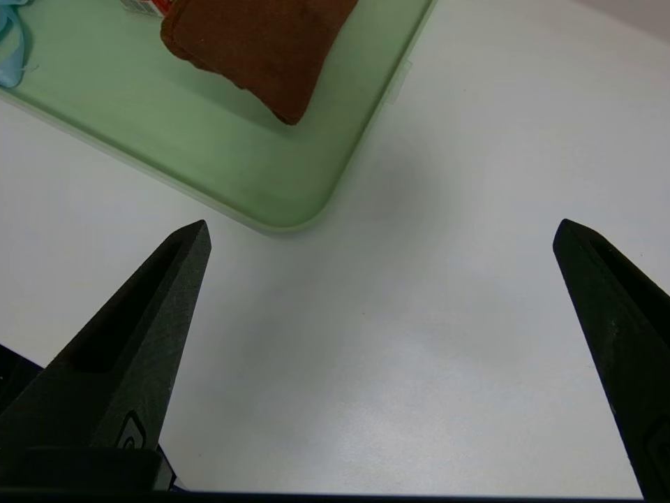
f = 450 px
Operator: Is distance camera to the spot at pixel <61, 280> smaller than 50 cm? Return JSON.
Robot: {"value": true}
Operator: Estimate the real-world distance between the spot at pixel <644, 323> and the spot at pixel <64, 382>. In cm, please. A rough figure will do. Return JSON.
Robot: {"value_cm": 10}
Operator: Depth estimate for the spot at pixel <64, 382>, please. In cm, please. A rough figure will do. Return JSON.
Robot: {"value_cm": 7}
